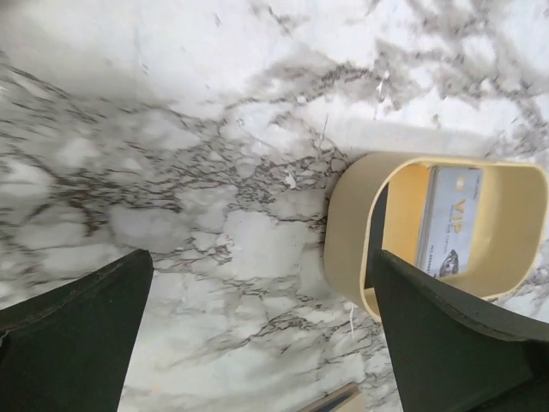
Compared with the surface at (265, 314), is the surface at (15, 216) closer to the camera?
Yes
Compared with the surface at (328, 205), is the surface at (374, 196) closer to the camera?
Yes
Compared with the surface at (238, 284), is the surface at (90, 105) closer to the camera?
Yes
